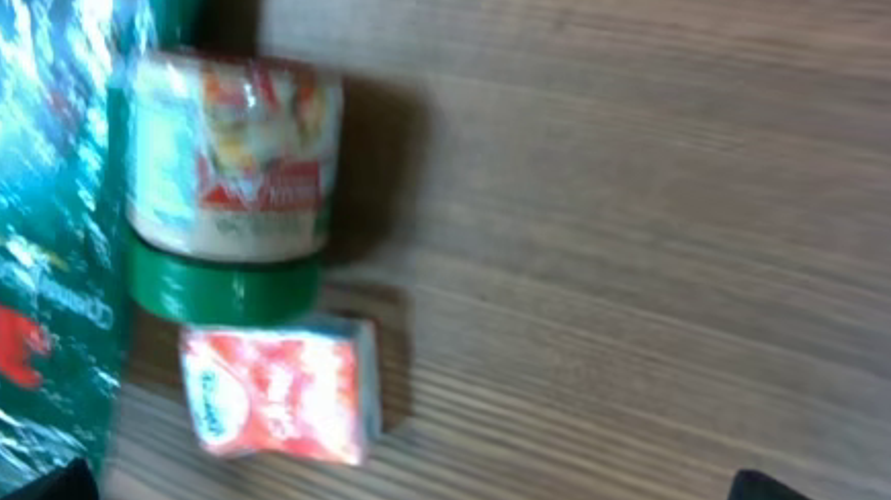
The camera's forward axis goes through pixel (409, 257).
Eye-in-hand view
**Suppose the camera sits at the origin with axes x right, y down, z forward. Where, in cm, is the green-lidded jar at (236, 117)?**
(-5.1, -4.1, 19.5)

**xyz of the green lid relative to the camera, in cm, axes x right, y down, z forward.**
(-6.8, 1.1, 21.2)

